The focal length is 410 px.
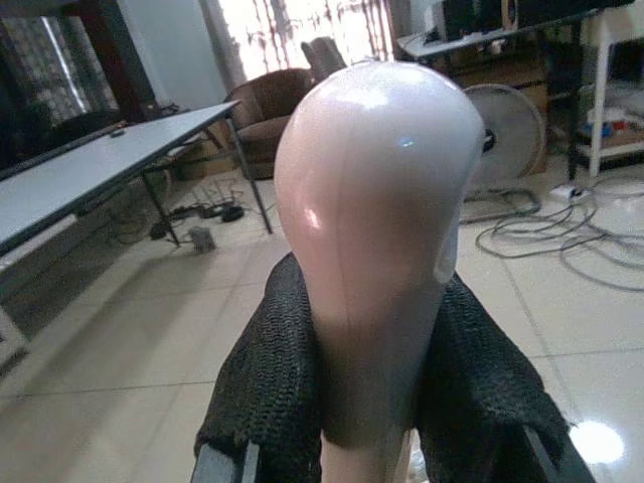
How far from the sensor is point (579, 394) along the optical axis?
86.5 cm

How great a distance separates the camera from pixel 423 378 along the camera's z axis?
0.239 ft

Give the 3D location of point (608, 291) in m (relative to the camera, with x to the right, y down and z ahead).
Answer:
(0.749, 0.135, 1.089)

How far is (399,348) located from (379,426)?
2.0 centimetres

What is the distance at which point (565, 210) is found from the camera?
147.7 centimetres

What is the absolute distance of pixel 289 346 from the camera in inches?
2.55

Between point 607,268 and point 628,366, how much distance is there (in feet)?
1.203

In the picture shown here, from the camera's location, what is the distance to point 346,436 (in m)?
0.076

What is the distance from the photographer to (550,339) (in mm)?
997

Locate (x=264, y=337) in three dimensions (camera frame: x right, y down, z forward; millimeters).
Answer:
(-10, 16, 67)

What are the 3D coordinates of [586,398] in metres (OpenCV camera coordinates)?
(0.540, 0.331, 0.853)

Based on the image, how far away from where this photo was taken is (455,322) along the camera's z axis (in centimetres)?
7.0

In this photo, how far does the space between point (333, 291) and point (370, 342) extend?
10 millimetres

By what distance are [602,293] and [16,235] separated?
4.456 feet

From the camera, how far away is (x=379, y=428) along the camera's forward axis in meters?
0.074

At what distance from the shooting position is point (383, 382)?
2.63 inches
